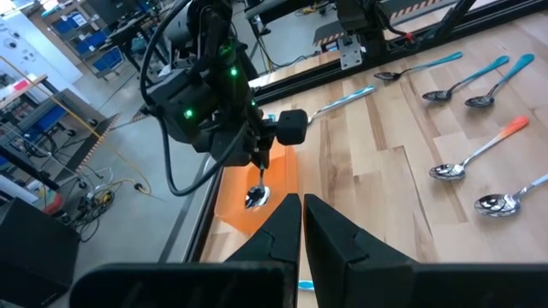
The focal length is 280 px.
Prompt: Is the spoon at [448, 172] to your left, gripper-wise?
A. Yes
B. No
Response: B.

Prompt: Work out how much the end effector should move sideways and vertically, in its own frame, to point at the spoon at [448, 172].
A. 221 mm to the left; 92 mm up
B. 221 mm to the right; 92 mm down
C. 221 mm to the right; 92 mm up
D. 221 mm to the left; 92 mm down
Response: B.

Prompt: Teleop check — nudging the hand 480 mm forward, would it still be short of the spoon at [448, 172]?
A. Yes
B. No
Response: B.

